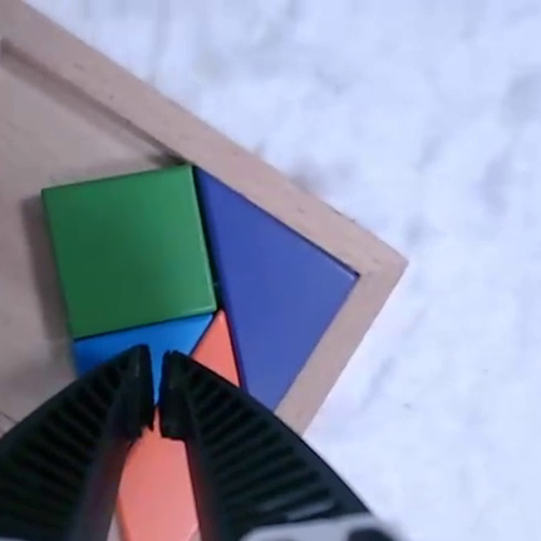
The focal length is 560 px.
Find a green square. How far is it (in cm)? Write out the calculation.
Position in the image: (129, 251)
Endpoints: (116, 178), (145, 325)
Span in the image = sqrt((145 - 116)**2 + (325 - 178)**2) = 150 px
Actual span ~ 3.5 cm
Distance from the camera = focal length * actual span / span in the image = 560 * 3.5 / 150 = 13.1 cm
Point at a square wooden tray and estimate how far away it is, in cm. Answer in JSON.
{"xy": [96, 88], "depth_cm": 13.4}
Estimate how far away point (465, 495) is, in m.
0.150
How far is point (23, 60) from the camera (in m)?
0.134
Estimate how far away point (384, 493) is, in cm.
14.8
